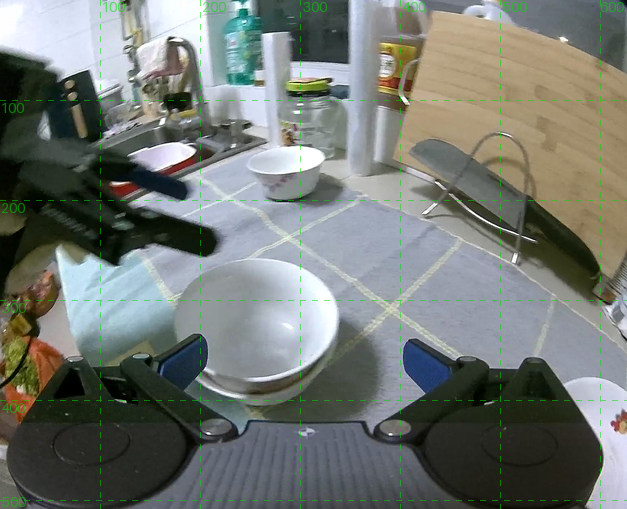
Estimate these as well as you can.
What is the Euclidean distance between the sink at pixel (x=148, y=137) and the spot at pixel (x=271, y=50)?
67.7 centimetres.
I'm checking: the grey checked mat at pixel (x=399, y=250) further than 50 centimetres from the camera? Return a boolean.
False
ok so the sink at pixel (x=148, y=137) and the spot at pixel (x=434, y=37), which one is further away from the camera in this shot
The sink at pixel (x=148, y=137).
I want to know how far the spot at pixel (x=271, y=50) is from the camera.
49.2 centimetres.
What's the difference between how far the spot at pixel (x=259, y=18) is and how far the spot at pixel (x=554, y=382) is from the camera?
60.2 centimetres.
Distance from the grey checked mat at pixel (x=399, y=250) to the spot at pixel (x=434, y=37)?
31.4 centimetres.
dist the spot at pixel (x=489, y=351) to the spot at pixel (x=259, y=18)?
92.9 centimetres.
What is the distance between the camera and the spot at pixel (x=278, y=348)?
21.5 centimetres.
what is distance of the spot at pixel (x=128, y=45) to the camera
102.8 centimetres.
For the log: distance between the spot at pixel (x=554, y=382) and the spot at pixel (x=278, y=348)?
18.4 centimetres.
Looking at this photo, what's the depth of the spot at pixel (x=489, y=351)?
23.8 centimetres.
